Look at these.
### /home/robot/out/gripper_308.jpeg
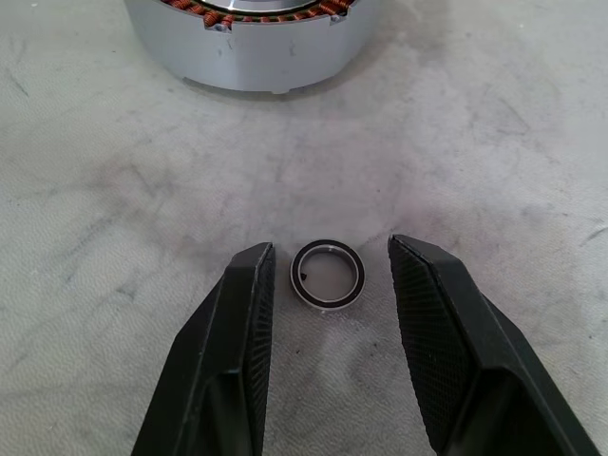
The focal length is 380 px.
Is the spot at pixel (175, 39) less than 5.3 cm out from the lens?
No
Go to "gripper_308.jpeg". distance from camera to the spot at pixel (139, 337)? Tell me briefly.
Maybe 10 cm.
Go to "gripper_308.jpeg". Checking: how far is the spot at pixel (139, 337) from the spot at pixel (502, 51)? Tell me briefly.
Roughly 17 cm.
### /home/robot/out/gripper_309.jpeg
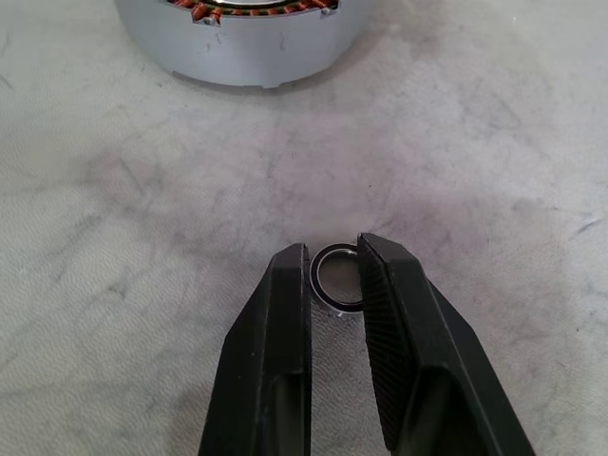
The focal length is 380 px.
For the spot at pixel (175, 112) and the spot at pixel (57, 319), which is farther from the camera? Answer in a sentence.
The farther one is the spot at pixel (175, 112).
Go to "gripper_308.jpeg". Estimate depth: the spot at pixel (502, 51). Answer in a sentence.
It's roughly 15 cm from the lens.
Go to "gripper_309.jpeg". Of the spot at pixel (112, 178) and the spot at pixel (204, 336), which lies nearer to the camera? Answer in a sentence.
The spot at pixel (204, 336) is closer to the camera.
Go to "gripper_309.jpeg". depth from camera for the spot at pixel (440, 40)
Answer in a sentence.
The spot at pixel (440, 40) sits about 15 cm away.
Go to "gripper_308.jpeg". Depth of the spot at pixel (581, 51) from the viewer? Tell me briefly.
15 cm.
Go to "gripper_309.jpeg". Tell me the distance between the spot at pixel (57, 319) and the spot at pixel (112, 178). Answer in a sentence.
The distance is about 4 cm.
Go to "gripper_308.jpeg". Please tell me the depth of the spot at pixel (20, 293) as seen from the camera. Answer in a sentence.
I'd estimate 10 cm.
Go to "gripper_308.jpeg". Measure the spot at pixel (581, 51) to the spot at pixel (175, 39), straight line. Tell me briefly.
Around 16 cm.
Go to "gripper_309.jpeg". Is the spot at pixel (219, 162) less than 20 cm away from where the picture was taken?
Yes
